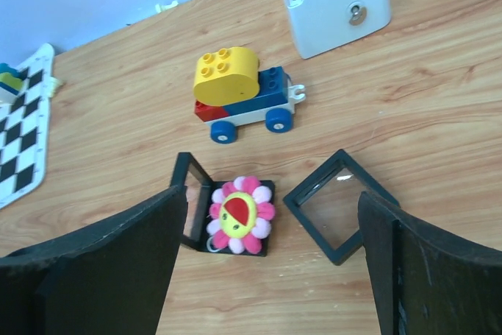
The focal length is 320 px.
Distance from the blue block near 272,96 to the yellow block near 227,68 in centimetres?
4.9
The yellow block near 227,68 less wide than 2 cm?
no
What distance separates the blue block near 272,96 from the camera in centimetres?
29.6
